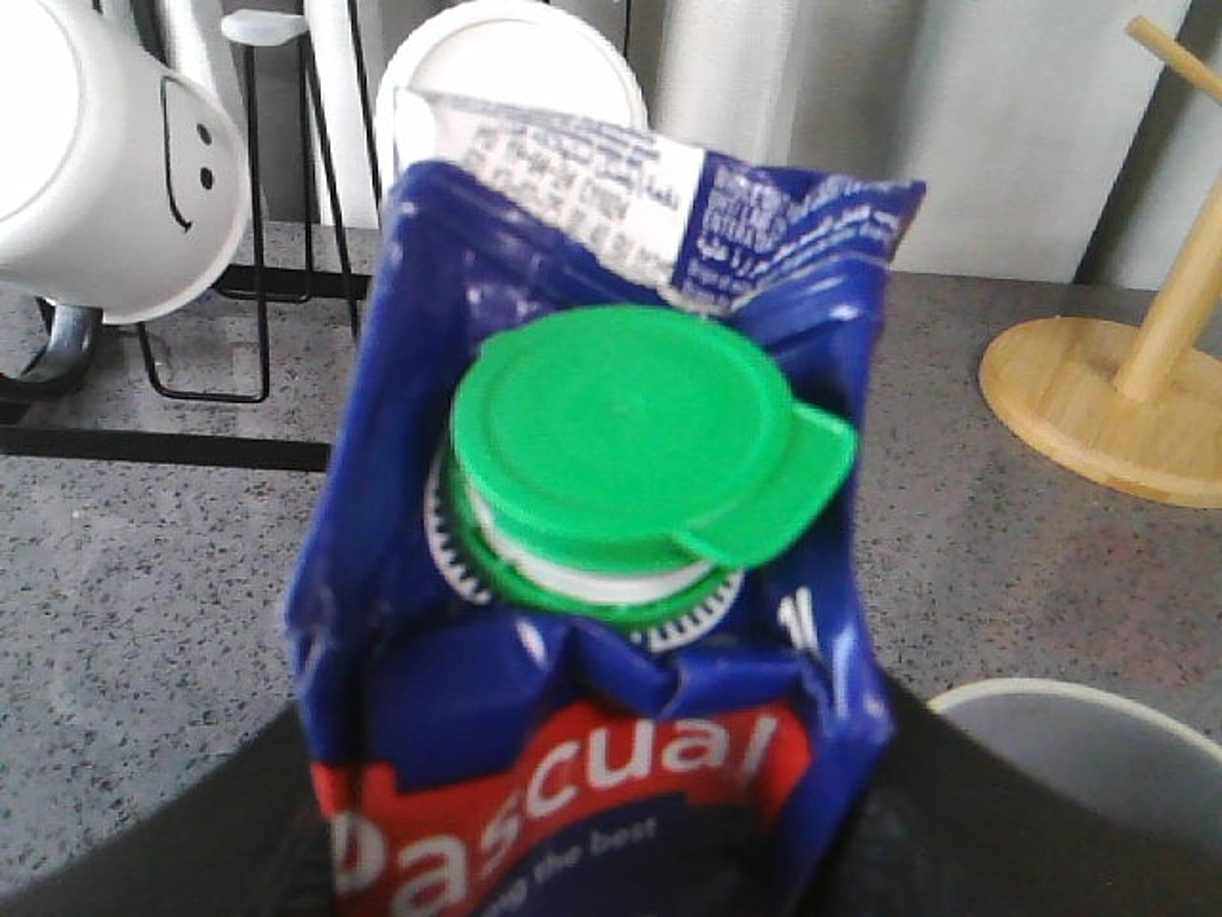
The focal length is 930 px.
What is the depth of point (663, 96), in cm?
46.1
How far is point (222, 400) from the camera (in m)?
0.38
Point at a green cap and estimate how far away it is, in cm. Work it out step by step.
Pixel: (634, 440)
Edges: (455, 440), (854, 440)
Span in pixels = 854 - 455 = 399 px
Real span ~ 3.1 cm
Depth = focal length * real span / span in pixels = 930 * 3.1 / 399 = 7.2 cm
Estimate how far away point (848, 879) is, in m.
0.08
